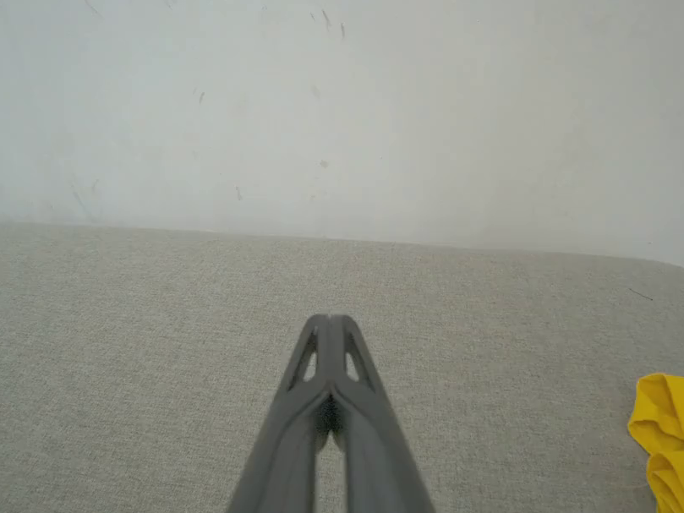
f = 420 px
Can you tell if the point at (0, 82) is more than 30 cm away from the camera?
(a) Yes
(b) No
a
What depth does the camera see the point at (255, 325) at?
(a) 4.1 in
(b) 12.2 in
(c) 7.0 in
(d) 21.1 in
b
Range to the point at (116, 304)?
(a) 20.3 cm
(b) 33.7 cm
b
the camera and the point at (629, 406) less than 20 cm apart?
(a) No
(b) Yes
a
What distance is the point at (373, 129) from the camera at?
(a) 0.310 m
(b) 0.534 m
b
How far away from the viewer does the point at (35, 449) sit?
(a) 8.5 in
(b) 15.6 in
a
